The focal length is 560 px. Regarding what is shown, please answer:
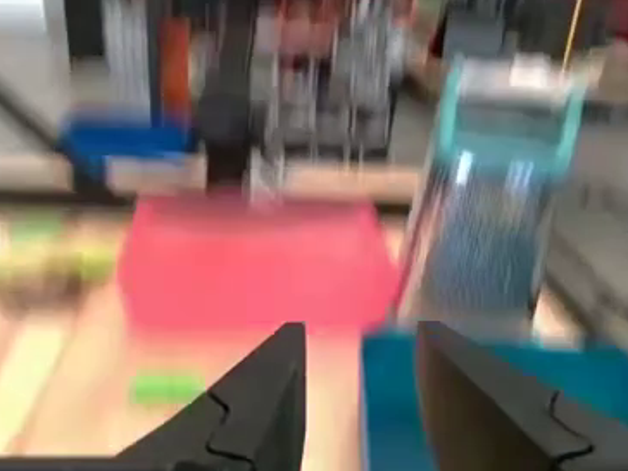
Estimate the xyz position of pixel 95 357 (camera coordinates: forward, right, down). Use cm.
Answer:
(46.9, -18.6, 10.4)

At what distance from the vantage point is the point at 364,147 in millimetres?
2298

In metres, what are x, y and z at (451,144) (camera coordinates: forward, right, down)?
(0.452, 0.110, -0.073)

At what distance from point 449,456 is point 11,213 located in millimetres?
723

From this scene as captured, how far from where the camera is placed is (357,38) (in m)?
2.12

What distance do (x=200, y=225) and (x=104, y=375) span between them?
24.0cm

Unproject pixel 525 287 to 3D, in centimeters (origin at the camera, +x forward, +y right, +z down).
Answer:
(50.1, 18.9, 4.7)

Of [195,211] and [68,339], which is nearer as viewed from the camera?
[68,339]

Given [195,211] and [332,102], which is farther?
[332,102]

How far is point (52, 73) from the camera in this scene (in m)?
3.61

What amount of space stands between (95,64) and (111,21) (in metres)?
1.45

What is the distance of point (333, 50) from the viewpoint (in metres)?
2.17

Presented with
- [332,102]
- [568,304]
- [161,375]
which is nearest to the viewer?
[161,375]

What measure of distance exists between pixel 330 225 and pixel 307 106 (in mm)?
1642

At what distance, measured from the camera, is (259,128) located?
0.69 metres

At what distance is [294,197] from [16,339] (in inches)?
12.89

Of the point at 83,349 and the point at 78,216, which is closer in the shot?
the point at 83,349

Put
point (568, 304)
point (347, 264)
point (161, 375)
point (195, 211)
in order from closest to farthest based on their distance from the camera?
point (161, 375) → point (347, 264) → point (568, 304) → point (195, 211)

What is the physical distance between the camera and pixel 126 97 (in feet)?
8.51

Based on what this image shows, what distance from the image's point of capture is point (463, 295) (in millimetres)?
512

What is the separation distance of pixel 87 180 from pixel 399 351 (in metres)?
0.45

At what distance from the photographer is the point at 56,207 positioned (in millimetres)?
694

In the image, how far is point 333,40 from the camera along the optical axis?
2.13 meters
